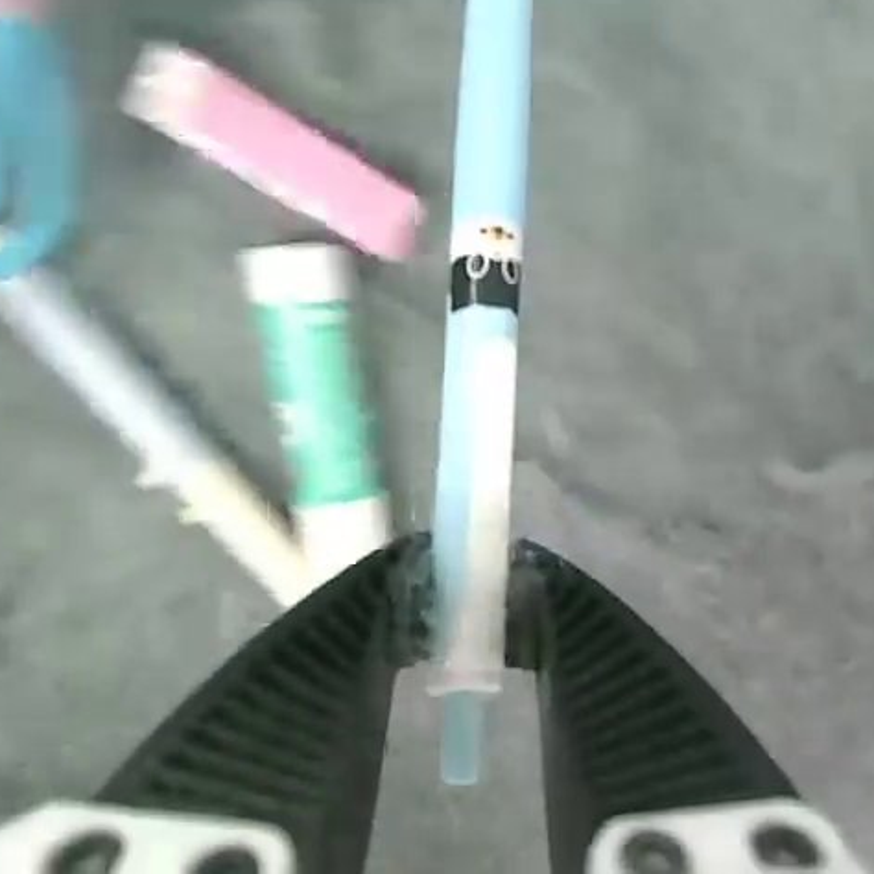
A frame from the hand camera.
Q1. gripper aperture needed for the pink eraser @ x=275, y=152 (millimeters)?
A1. approximately 19 mm

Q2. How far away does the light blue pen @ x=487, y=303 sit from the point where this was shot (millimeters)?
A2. approximately 131 mm

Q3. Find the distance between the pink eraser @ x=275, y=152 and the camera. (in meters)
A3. approximately 0.188 m

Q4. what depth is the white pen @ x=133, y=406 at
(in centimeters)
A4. approximately 20.3 cm

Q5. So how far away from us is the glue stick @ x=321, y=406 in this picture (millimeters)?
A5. approximately 196 mm

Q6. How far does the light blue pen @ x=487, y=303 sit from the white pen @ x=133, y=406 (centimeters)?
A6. approximately 11.5 cm

